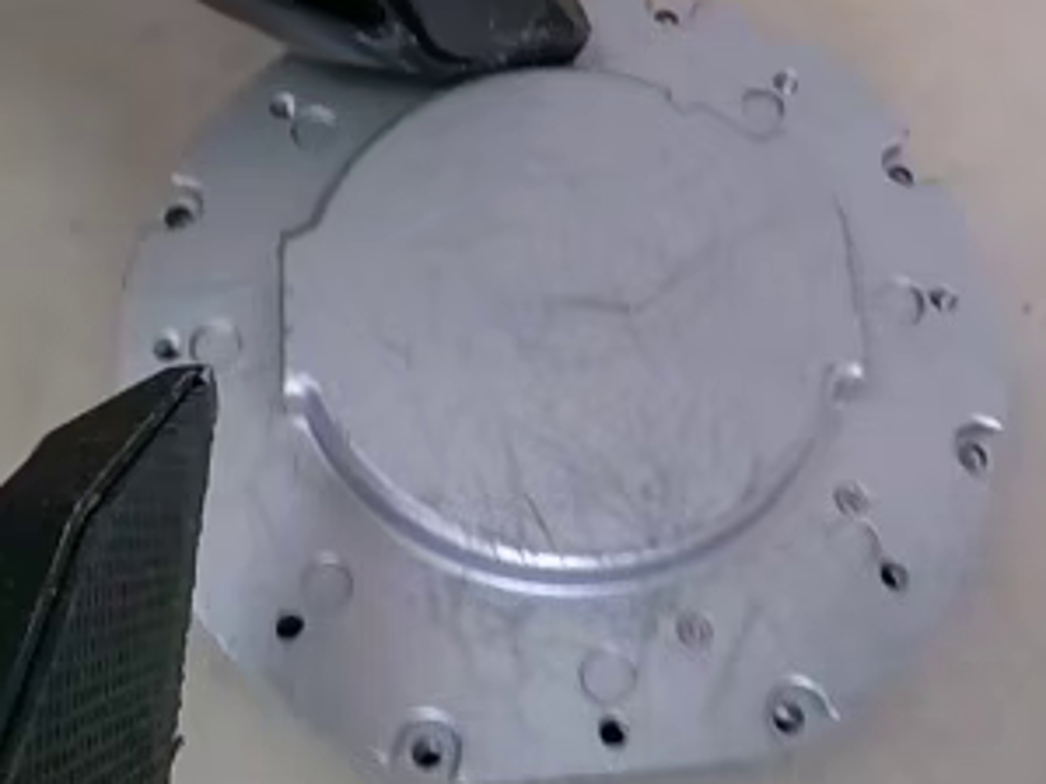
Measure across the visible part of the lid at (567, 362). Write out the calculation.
Actual size ≈ 7.7 cm
Endpoints: (489, 77), (679, 769)
Size in the image = √((679 - 489)² + (769 - 77)²) = 718 px
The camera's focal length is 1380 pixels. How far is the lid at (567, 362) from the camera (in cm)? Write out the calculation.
Depth = focal length · actual size / size in the image = 1380 · 7.7 / 718 = 14.8 cm
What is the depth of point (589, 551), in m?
0.139
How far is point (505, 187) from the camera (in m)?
0.155
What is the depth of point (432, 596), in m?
0.139
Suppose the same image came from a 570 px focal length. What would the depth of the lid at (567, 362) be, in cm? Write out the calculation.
Depth = focal length · actual size / size in the image = 570 · 7.7 / 718 = 6.1 cm
